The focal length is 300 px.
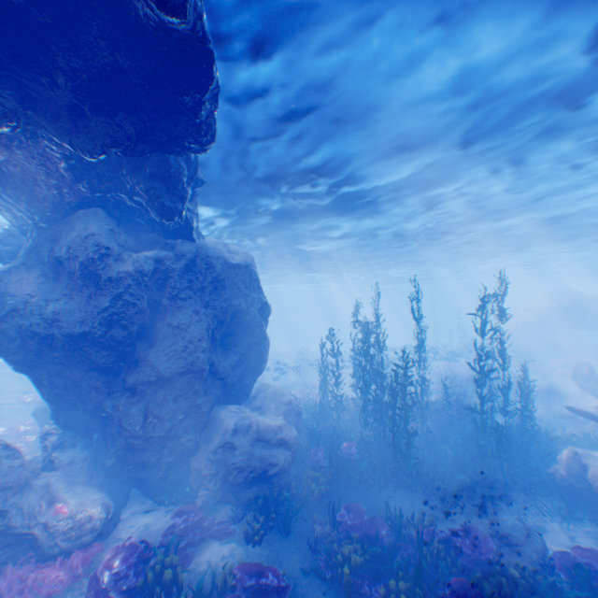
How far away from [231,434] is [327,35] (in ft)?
39.4

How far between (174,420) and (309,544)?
5.82m

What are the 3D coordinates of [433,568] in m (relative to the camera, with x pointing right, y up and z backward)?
(3.55, -7.14, -7.92)

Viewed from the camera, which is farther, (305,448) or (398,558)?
(305,448)

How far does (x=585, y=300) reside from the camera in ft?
102

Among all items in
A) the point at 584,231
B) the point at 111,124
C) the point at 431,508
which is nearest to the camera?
the point at 111,124

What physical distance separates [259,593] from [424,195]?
1603cm

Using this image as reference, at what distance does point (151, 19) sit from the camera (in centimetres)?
472

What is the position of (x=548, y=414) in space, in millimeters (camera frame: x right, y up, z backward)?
(19467, -9021, -23375)

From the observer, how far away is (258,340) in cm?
1398

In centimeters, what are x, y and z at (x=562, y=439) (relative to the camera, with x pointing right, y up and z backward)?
(1370, -733, -1558)

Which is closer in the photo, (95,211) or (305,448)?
(95,211)

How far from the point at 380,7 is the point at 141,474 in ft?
50.2

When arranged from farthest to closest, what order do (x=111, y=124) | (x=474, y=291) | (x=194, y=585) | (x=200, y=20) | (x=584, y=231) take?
(x=474, y=291), (x=584, y=231), (x=194, y=585), (x=111, y=124), (x=200, y=20)

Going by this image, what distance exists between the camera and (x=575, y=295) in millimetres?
30922

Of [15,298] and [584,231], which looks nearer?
[15,298]

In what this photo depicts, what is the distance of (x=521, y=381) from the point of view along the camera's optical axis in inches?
527

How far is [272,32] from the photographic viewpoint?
6328 mm

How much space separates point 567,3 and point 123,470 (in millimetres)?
17540

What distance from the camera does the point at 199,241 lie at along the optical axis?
39.9 ft

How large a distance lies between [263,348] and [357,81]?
10.8 m

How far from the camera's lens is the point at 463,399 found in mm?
26891

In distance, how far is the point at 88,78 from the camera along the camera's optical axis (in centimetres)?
569
